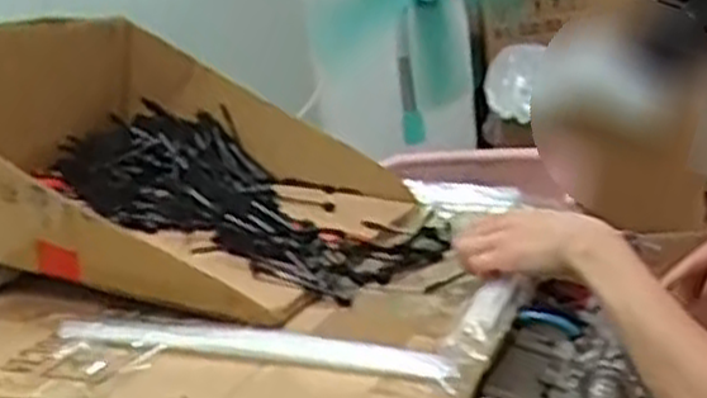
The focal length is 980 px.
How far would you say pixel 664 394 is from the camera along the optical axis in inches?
28.94

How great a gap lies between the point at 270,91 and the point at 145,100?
4.347 feet

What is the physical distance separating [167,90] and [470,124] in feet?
3.147

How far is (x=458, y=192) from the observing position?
123.7cm

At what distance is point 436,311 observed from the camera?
82.1 cm

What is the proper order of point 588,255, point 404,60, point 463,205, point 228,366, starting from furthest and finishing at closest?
point 404,60 → point 463,205 → point 588,255 → point 228,366

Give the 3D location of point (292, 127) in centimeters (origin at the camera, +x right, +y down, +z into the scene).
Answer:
(-7.8, -9.1, 124.0)

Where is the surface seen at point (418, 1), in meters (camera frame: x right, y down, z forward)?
(0.107, -0.325, 1.620)

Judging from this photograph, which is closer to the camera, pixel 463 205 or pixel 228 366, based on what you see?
pixel 228 366

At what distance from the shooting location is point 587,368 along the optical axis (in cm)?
82.5

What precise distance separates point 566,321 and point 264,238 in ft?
1.016

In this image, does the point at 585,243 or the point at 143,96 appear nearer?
the point at 585,243

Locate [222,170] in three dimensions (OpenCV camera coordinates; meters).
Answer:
(-0.161, -0.035, 1.190)

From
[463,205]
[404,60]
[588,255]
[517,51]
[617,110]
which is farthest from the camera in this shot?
[517,51]

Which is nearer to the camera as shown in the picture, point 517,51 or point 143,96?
point 143,96

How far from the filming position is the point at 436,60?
173.1 cm

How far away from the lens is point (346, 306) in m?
0.856

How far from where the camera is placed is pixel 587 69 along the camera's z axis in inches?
80.33

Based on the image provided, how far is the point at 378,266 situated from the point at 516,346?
6.11 inches

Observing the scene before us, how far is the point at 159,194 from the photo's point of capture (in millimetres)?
1048

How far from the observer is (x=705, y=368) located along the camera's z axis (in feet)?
2.333

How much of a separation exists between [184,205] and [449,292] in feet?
1.022

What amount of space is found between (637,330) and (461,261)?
0.185 metres
